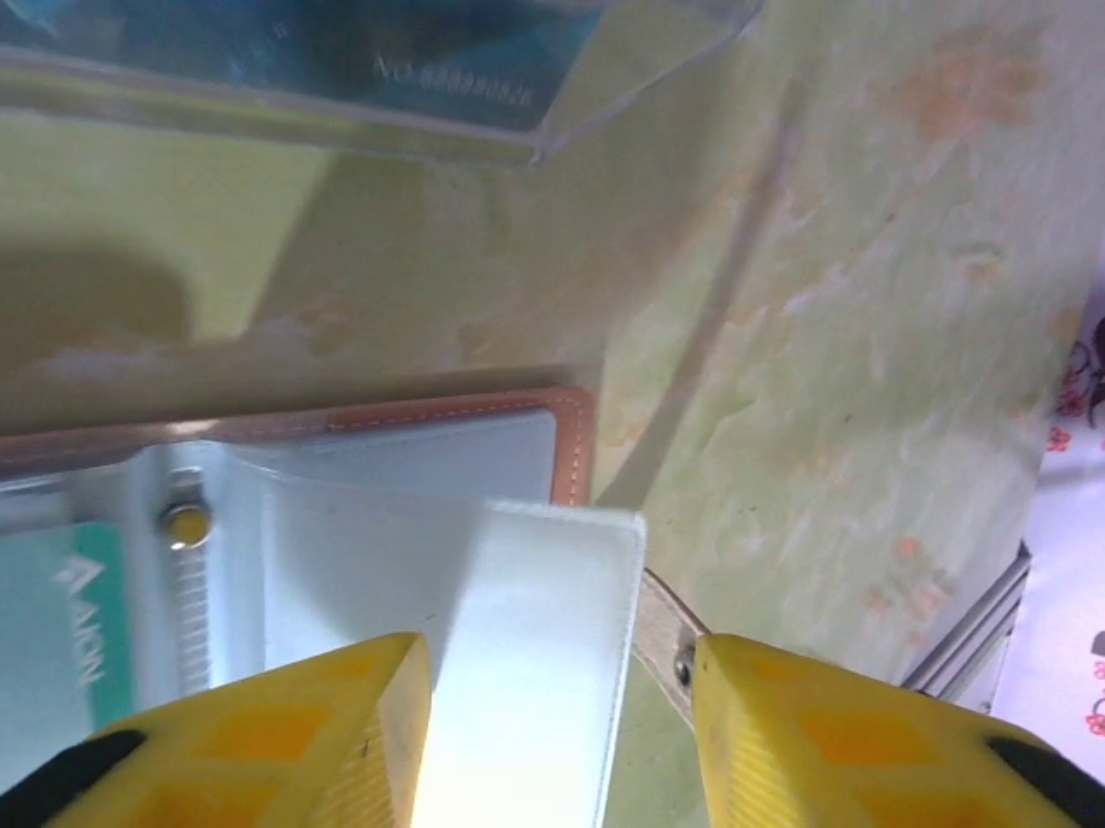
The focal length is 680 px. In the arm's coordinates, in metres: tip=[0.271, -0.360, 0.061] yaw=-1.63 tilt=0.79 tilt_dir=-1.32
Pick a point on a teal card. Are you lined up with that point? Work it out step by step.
Teal card: pixel (69, 604)
Where the gripper would land if lowered vertically: (437, 547)
Gap right in the picture ~ -0.052 m
Gap up in the picture ~ 0.009 m, ignoring height (the point only appears below the landing spot because of the viewpoint)
Picture right, in the arm's axes = (cos(yaw), sin(yaw)) = (cos(-1.63), sin(-1.63)) = (-0.059, -0.998)
Picture up, in the arm's axes = (-sin(yaw), cos(yaw)) = (0.998, -0.059)
Move = gap right * picture right + gap up * picture up = -0.052 * (-0.059, -0.998) + 0.009 * (0.998, -0.059) = (0.012, 0.051) m
Target = tip + move = (0.271, -0.360) + (0.012, 0.051) = (0.283, -0.309) m
Length of the move = sqrt(0.012**2 + 0.051**2) = 0.052 m
Lined up (within 0.02 m)? 0.052 >= 0.02, so no
